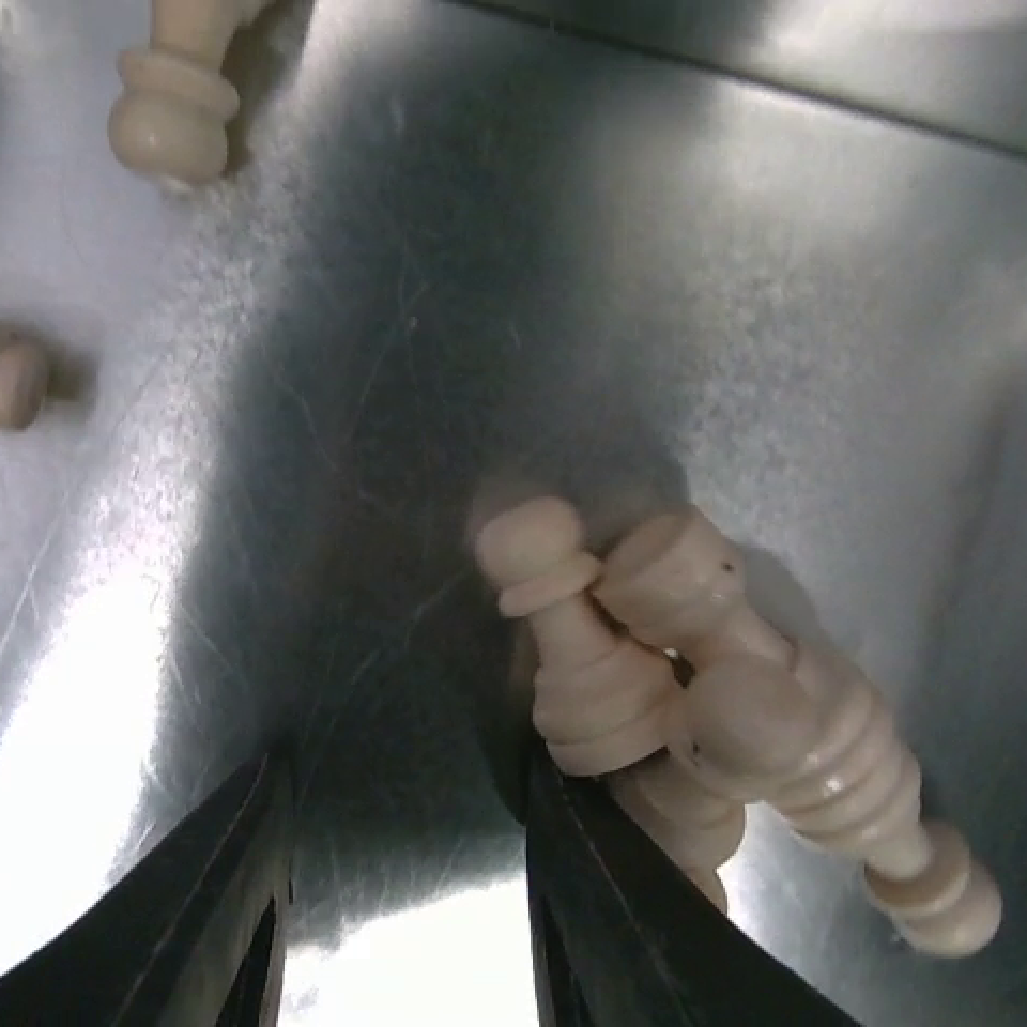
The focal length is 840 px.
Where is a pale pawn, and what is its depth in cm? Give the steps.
Location: (602, 690)
Endpoints: (534, 502), (626, 764)
Size in pixels = √((626 − 534)² + (764 − 502)²) = 278 px
Physical size ≈ 2.9 cm
Distance from the camera = focal length × physical size / size in pixels = 840 × 2.9 / 278 = 8.8 cm
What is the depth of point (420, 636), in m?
0.097
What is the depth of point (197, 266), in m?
0.092
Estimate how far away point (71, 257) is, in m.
0.091
